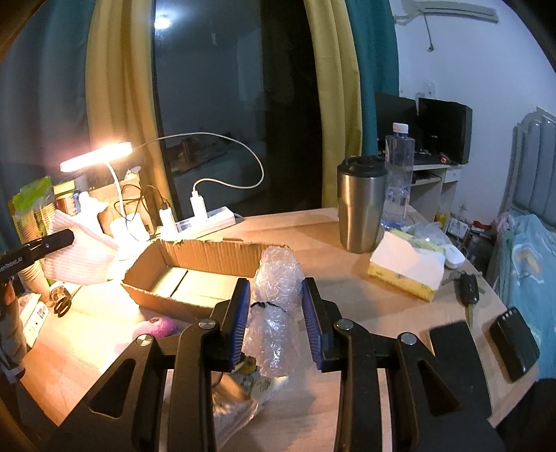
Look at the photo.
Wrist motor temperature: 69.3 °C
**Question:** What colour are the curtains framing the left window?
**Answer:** Mustard yellow or gold

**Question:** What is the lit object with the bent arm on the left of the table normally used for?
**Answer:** Lighting

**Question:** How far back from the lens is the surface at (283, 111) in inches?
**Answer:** 35.9 in.

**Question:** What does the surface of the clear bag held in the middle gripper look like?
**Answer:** It looks crinkled and wrinkled.

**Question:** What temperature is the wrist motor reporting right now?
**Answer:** 69.3 °C

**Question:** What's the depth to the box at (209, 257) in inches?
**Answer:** 14.1 in.

